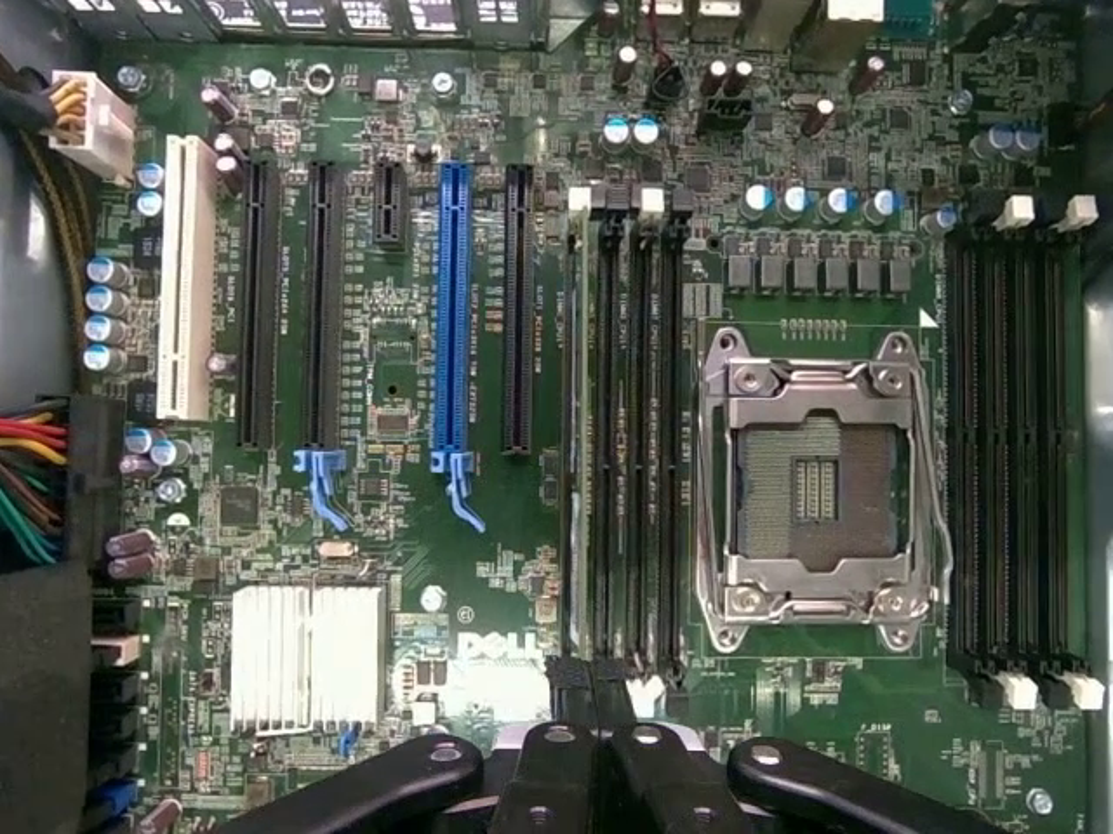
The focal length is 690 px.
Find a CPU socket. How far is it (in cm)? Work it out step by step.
Position in the image: (821, 530)
Edge pixels: (823, 360), (823, 622)
Size in the image = 622 - 360 = 262 px
Physical size ≈ 8.4 cm
Depth = focal length * physical size / size in the image = 690 * 8.4 / 262 = 22.1 cm
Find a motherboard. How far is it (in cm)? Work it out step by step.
Position in the image: (647, 343)
Edge pixels: (127, 417), (1080, 417)
Size in the image = 1080 - 127 = 953 px
Physical size ≈ 31.2 cm
Depth = focal length * physical size / size in the image = 690 * 31.2 / 953 = 22.6 cm
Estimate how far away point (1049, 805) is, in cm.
22.2
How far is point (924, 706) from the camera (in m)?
0.22
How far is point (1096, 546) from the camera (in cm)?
22.2
